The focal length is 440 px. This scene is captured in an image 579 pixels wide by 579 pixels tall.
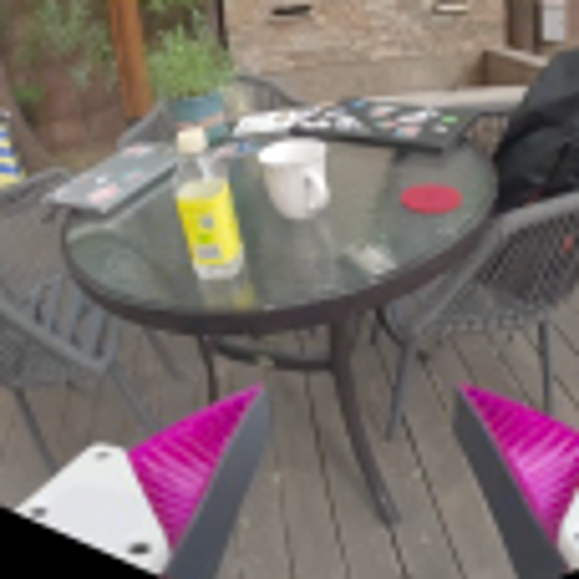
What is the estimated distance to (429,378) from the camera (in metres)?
1.262

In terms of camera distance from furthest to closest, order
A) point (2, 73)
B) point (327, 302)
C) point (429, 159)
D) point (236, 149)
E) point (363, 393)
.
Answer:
point (2, 73), point (363, 393), point (236, 149), point (429, 159), point (327, 302)

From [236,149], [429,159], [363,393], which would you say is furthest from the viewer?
[363,393]

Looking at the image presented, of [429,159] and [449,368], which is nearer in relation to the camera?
[429,159]

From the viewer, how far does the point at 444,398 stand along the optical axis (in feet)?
3.914

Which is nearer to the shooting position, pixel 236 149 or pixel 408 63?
pixel 236 149

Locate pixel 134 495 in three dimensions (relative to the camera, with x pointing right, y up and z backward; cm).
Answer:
(-3.7, -4.8, -8.8)

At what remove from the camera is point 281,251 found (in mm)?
564

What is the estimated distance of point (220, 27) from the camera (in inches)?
127.43

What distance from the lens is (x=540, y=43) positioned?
3249mm

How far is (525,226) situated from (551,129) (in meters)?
0.310

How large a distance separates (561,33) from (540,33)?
0.254m

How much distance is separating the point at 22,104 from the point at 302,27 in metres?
2.580

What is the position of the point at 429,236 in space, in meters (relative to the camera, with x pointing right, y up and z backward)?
(0.177, 0.066, -0.543)

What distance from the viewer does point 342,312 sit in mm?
495

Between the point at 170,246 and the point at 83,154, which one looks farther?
the point at 83,154

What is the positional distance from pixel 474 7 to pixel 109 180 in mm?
3799

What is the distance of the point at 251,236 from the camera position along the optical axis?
1.977 feet

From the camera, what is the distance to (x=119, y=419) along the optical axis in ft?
4.221

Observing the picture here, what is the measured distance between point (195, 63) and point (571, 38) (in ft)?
14.175

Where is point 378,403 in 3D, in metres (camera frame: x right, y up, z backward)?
(0.241, -0.331, -1.222)

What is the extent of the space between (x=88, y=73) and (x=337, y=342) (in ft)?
9.894

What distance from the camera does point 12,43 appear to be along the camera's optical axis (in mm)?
2744
